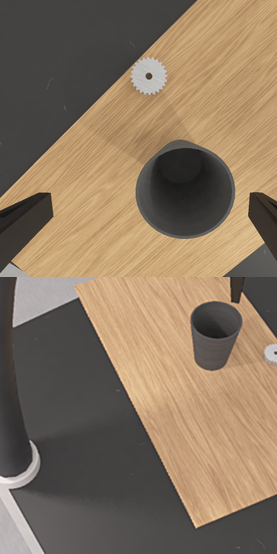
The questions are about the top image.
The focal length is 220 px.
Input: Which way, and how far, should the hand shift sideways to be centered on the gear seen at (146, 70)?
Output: Left by 0.020 m
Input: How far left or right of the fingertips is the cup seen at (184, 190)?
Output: Right by 0.029 m
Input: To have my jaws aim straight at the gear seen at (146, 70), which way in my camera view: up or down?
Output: Up
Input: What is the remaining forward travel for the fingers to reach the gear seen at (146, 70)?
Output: 0.177 m
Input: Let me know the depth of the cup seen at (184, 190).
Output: 0.281 m
